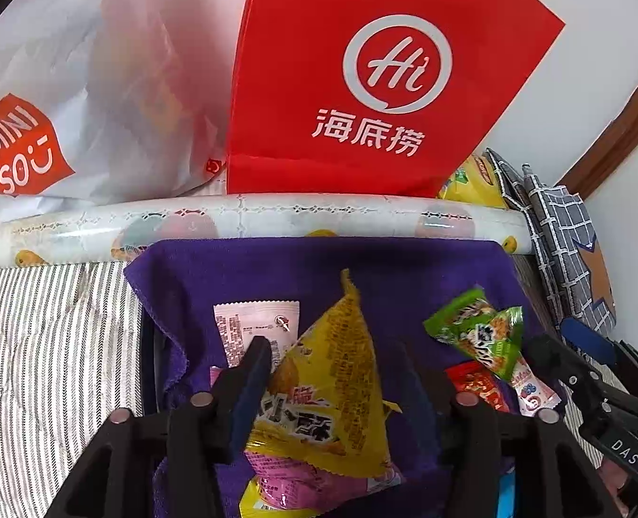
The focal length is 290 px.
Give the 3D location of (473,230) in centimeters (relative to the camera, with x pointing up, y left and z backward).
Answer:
(3.1, -15.8, -27.0)

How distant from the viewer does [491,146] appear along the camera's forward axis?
1.262 feet

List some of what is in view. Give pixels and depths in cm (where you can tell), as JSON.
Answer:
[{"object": "patterned roll", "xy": [291, 220], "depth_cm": 20.9}, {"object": "white plastic bag", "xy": [78, 97]}, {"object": "purple cloth", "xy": [244, 272], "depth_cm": 20.0}, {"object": "yellow triangular packet", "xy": [334, 395], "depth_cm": 9.7}]

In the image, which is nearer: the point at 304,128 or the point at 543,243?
the point at 304,128

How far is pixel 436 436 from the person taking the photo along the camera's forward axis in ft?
0.20

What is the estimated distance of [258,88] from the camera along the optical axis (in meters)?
0.17

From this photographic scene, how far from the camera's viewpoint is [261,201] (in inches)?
8.10

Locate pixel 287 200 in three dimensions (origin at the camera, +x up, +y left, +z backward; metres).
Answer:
(0.044, 0.024, -0.213)

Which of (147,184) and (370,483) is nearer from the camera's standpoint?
(370,483)

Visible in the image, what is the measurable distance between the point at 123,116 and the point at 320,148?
0.507 feet

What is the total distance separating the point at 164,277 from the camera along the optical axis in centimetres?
17.0

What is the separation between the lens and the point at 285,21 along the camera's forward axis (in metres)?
0.14

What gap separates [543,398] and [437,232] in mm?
183

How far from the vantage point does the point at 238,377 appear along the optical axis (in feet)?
0.28

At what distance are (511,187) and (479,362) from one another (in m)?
0.29

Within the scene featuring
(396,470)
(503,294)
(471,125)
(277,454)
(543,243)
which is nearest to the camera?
(277,454)

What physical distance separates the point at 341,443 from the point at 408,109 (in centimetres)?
22.6

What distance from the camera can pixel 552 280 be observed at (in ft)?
0.95
